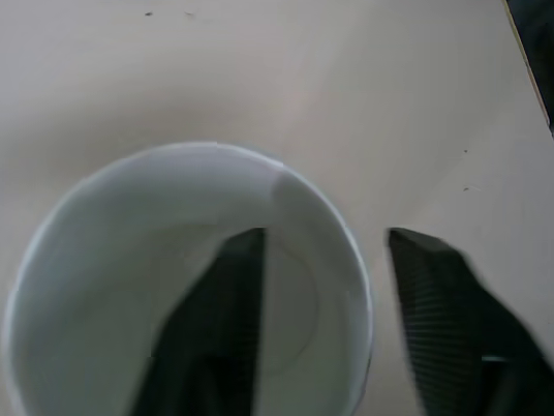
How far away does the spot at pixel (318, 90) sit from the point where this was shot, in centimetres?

approx. 18.1 cm

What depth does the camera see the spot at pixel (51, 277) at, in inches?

approx. 3.4 in

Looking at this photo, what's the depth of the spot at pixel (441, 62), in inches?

approx. 7.1 in

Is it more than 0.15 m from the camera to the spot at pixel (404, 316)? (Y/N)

N

